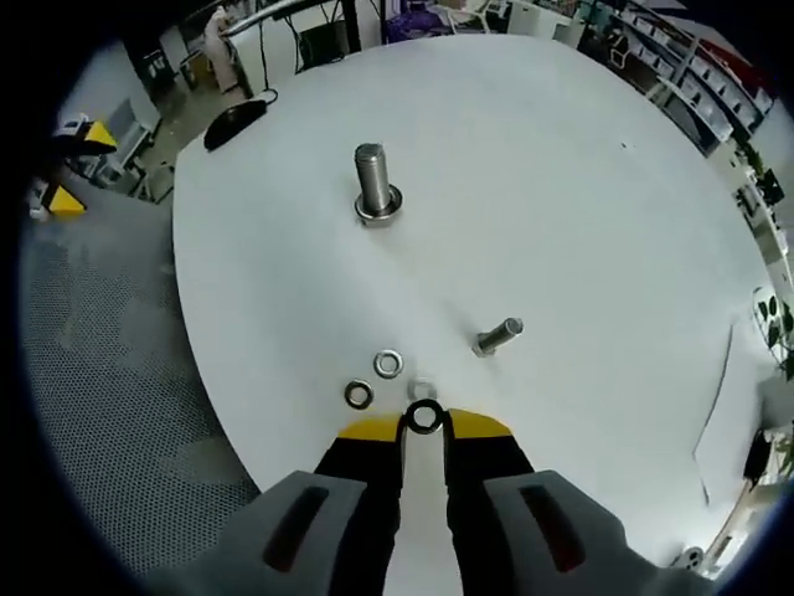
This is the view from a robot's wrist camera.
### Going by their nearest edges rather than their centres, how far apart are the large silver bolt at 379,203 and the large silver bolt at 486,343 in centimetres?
10 centimetres.

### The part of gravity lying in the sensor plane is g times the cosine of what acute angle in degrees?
71 deg.

